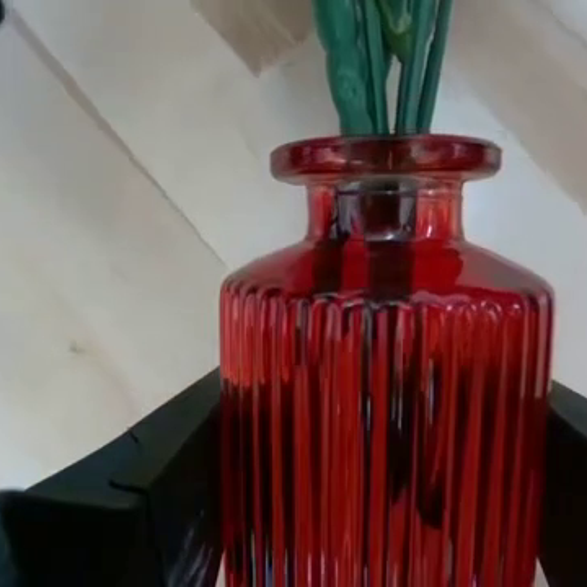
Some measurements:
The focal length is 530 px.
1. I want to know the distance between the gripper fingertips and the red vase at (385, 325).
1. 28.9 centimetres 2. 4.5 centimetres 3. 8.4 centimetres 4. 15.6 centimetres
2
